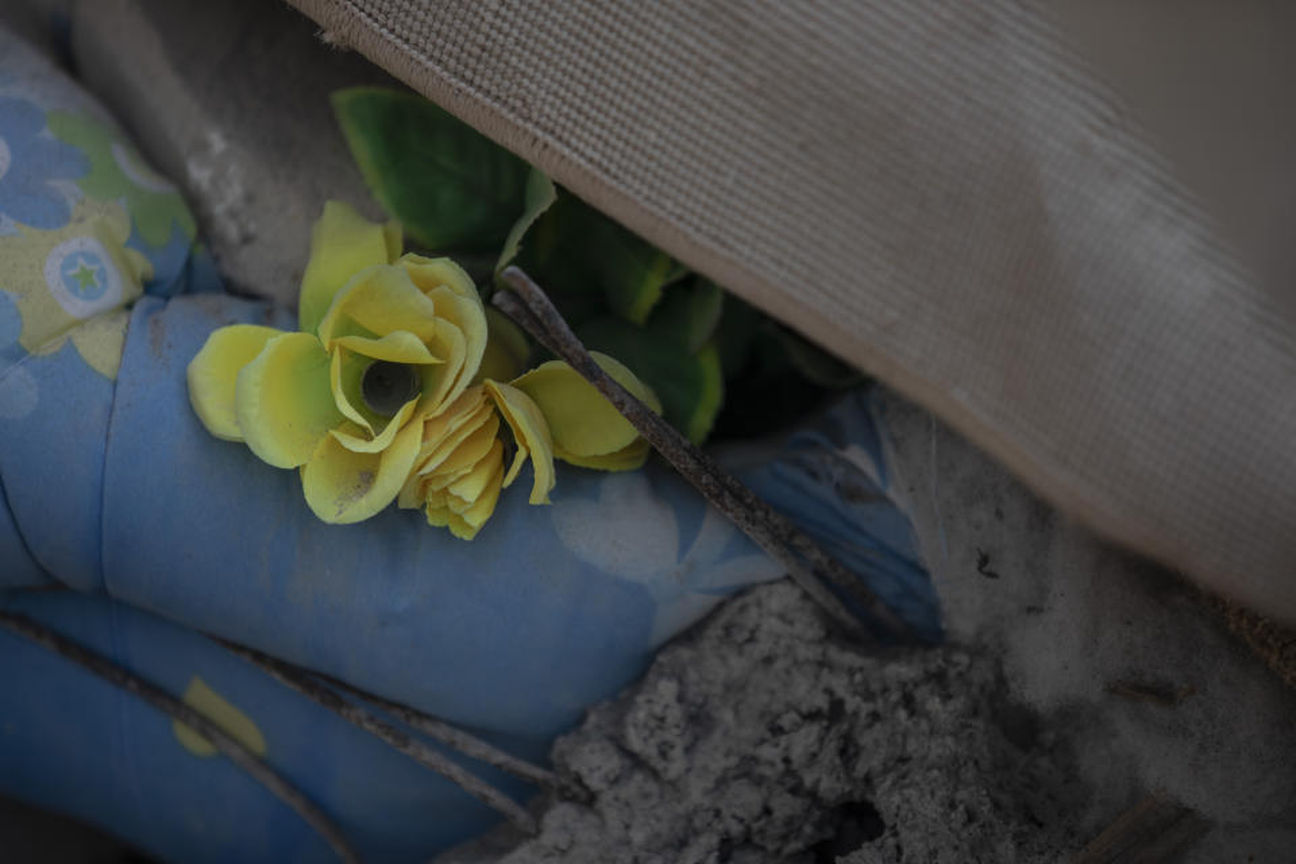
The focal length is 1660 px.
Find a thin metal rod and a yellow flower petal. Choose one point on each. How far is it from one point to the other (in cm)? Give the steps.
Thin metal rod: pixel (702, 466), depth ≈ 36.8 cm
Yellow flower petal: pixel (583, 407), depth ≈ 36.8 cm
Offset in the image plane ≈ 2.9 cm
Depth offset = 36.8 − 36.8 = 0.0 cm
Straight-line distance = √(offset in the image plane² + depth offset²) = √(2.9² + 0.0²) = 2.9 cm
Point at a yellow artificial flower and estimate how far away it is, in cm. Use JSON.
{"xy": [402, 388], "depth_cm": 35.8}
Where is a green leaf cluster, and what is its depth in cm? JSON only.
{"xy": [581, 266], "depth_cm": 40.7}
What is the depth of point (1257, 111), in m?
0.31
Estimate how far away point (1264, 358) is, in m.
0.30
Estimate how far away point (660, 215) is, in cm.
32.6
